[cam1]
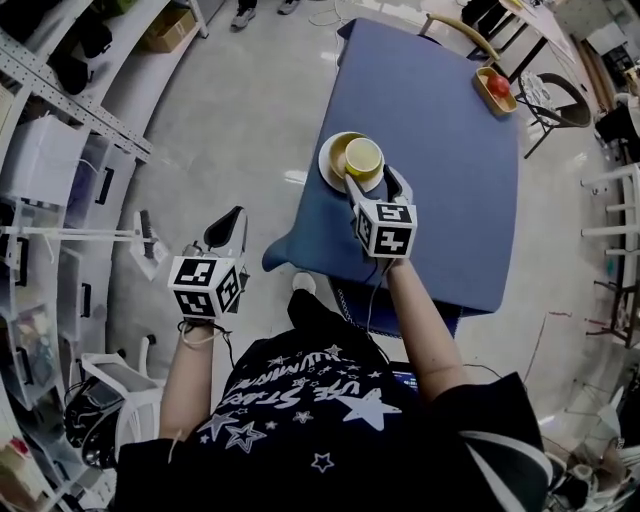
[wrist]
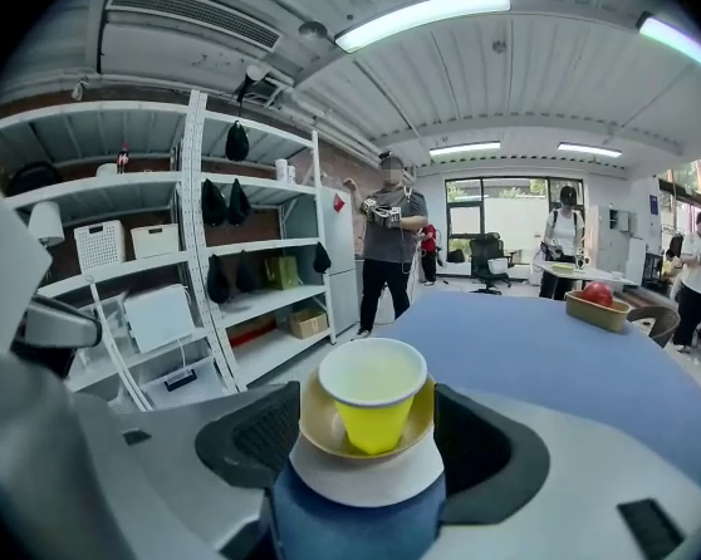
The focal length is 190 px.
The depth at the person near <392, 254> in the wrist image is 1.49 m.
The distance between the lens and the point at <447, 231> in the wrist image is 4.27 m.
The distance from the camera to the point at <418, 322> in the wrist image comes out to 0.39 m.
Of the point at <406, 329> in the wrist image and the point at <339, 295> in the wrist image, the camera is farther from the point at <339, 295> in the wrist image.
